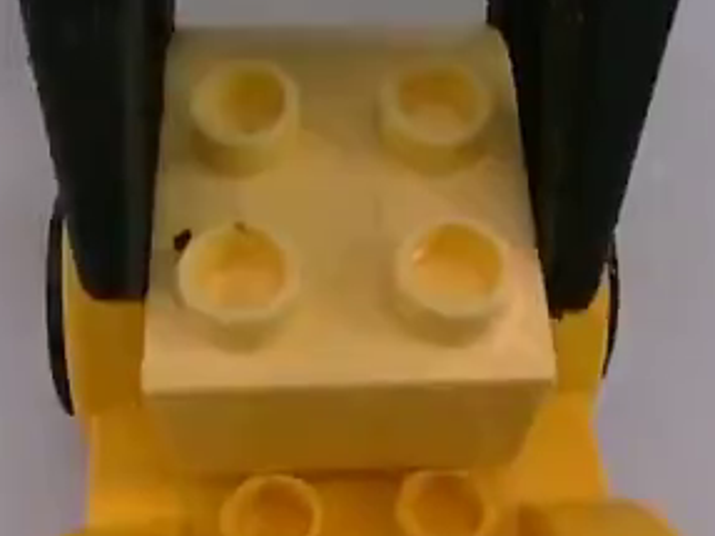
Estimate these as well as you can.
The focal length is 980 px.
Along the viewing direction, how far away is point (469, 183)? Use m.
0.084
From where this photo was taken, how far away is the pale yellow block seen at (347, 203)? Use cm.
8.2
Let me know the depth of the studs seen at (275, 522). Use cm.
8.3
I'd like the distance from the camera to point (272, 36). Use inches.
3.5
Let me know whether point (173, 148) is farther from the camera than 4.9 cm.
Yes.
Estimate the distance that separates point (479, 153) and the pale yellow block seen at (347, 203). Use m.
0.012
